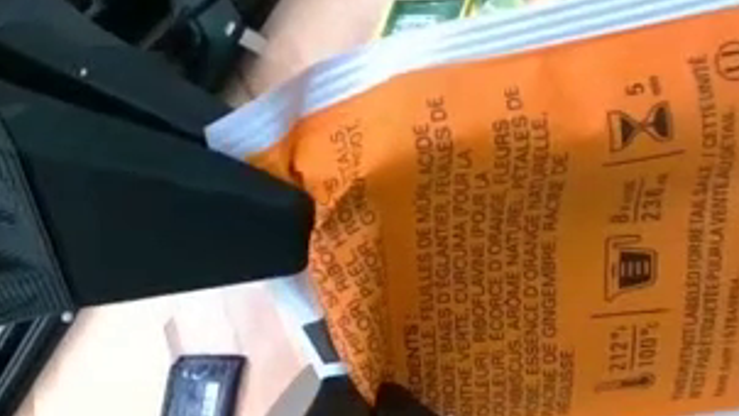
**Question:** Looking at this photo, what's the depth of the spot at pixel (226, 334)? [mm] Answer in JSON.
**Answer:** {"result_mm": 443}

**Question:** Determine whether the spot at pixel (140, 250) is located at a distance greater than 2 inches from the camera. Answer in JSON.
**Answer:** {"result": true}

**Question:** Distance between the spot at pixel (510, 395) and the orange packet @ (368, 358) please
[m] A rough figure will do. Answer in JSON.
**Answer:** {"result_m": 0.02}

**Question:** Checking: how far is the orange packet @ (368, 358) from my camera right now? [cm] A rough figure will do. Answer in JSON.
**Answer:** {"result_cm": 10}

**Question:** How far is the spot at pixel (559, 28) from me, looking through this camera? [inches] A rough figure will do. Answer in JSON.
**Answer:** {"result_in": 4}

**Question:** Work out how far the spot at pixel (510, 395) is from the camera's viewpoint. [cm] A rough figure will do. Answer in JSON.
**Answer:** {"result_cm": 11}

